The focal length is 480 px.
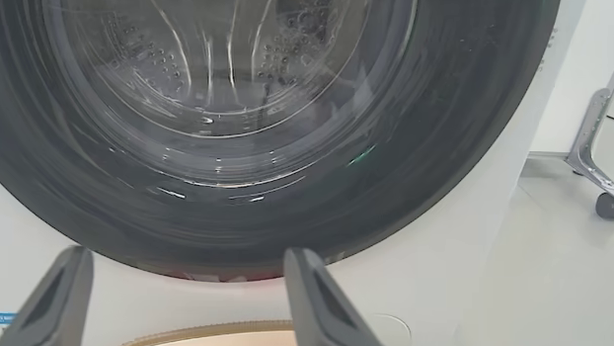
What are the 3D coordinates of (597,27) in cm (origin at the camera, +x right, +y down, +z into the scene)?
(57.1, -28.7, 111.5)

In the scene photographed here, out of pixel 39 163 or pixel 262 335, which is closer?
pixel 39 163

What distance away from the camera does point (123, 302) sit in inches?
19.45

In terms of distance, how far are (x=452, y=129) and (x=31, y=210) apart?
0.363 metres

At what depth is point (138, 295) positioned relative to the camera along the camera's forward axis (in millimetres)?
492

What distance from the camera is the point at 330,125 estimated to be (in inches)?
18.37

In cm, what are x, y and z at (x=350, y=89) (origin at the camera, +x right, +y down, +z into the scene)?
(3.7, -7.3, 46.1)

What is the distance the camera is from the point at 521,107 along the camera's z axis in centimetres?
47.7

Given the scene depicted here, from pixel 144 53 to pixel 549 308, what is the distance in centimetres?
76.4

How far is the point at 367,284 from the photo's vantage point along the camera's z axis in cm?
54.5

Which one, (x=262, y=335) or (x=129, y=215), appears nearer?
(x=129, y=215)

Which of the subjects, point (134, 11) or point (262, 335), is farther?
point (262, 335)

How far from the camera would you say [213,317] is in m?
0.524

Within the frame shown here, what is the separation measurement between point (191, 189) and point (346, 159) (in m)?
0.140

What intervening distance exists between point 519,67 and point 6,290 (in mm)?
519

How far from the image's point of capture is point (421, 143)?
428mm

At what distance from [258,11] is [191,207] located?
7.09 inches

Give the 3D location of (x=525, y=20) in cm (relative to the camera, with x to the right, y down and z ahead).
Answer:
(15.2, -10.7, 38.9)

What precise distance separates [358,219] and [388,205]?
2.8 centimetres

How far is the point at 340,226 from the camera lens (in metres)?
0.443

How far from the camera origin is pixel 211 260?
1.427ft
